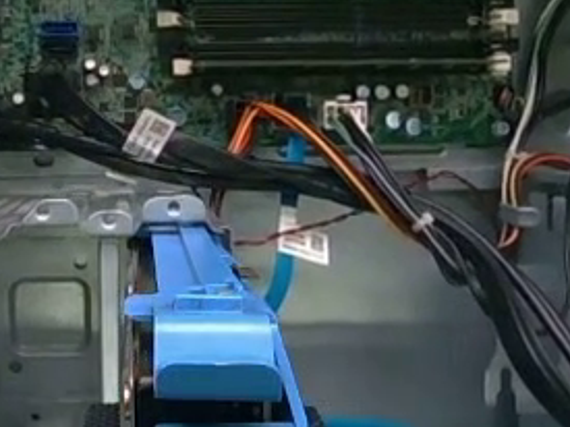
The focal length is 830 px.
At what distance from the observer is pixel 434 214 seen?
1.111 feet

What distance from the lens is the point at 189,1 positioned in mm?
347

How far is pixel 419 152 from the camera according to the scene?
395 millimetres

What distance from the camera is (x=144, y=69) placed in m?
0.36

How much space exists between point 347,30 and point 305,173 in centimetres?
7.9

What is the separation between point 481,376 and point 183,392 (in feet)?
1.07

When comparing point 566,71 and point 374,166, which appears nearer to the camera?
point 374,166

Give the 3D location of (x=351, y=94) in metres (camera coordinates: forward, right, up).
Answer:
(0.372, 0.029, 0.053)

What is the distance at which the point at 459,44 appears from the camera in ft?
1.24

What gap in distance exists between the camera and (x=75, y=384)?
1.246ft

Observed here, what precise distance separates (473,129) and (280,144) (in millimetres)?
99

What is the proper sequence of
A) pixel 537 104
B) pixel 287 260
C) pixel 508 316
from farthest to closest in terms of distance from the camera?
pixel 537 104, pixel 287 260, pixel 508 316

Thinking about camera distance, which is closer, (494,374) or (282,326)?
(494,374)

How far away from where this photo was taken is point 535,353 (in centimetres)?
29.7

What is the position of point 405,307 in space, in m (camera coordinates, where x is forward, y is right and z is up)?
(0.414, 0.055, -0.044)

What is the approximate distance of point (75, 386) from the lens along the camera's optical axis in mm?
380

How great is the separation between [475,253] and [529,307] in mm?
27
